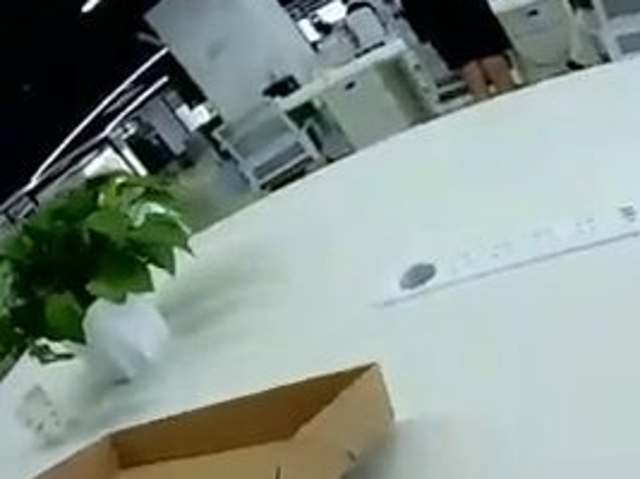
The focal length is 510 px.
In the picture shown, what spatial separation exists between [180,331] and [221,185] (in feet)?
14.537

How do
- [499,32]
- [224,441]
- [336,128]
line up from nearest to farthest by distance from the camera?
[224,441]
[499,32]
[336,128]

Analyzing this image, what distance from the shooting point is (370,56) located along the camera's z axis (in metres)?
3.388

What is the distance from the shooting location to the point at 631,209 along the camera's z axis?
0.404m

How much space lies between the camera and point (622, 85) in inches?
27.47

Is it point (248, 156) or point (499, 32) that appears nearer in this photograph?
point (499, 32)

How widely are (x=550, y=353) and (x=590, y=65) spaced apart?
267.1 centimetres

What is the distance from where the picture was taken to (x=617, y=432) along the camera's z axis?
23.2cm

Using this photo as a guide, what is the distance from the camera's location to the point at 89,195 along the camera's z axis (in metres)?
0.669

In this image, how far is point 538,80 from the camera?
8.634ft

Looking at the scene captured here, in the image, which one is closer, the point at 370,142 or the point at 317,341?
the point at 317,341

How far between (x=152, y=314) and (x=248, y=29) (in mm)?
5091

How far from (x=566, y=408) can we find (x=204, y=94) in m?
5.821

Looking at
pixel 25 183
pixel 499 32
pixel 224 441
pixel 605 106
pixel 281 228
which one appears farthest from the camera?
pixel 25 183

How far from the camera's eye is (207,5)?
5.115 metres

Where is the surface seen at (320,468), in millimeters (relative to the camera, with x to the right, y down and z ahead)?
(1, 109, 224)

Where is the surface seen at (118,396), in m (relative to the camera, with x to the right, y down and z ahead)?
(-0.301, 0.221, 0.685)

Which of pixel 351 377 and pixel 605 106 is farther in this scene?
pixel 605 106

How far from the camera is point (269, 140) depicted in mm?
3336

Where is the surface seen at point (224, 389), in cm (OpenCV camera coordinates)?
(-10.2, 15.8, 51.6)

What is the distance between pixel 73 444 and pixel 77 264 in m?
0.272

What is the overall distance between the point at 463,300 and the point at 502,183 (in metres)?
0.227

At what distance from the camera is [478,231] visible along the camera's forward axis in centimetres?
51.2
